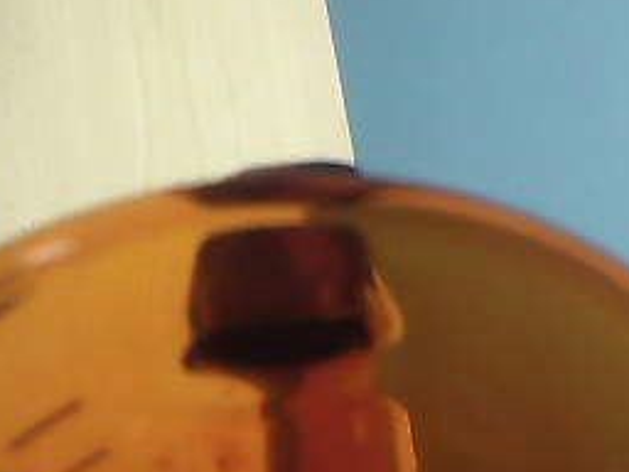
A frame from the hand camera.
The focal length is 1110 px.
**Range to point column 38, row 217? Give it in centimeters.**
45.6 cm

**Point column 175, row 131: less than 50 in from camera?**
yes

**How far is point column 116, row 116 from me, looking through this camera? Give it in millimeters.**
516 mm

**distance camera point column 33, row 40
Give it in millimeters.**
479 mm

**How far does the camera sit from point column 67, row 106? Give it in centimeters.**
48.6 cm

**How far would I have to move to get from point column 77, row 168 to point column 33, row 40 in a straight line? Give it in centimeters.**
5.6 cm

